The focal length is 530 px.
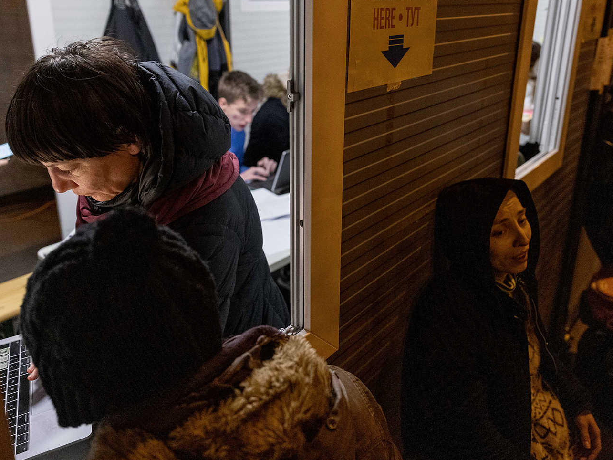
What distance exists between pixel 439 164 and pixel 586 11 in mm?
1971

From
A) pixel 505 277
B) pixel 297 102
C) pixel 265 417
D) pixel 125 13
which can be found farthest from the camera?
pixel 125 13

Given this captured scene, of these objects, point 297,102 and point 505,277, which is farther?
point 505,277

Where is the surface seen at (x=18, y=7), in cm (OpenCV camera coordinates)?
(-181, -140, 341)

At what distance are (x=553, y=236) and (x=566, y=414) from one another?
194 cm

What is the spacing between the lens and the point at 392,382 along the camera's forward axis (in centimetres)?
215

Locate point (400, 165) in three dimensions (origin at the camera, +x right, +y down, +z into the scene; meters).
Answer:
(0.33, -0.22, 1.84)

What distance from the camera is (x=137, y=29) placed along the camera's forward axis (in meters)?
4.38

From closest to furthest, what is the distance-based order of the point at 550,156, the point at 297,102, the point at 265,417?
the point at 265,417 → the point at 297,102 → the point at 550,156

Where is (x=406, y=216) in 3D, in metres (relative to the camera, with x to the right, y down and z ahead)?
(0.37, -0.05, 1.96)

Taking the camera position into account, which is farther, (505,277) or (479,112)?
(479,112)

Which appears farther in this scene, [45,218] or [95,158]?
[45,218]

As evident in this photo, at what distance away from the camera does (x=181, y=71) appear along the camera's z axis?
4.57m

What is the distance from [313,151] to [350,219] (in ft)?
1.04

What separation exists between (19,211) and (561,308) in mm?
3731

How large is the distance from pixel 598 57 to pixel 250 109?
2512 mm

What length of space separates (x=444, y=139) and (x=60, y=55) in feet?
4.71

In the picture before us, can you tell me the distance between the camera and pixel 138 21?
4361 mm

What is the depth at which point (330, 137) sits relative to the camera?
4.77 ft

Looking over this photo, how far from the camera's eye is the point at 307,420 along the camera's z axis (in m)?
0.84

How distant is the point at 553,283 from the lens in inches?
147

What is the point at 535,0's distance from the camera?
95.5 inches

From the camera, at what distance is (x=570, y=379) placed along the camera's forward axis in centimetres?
201
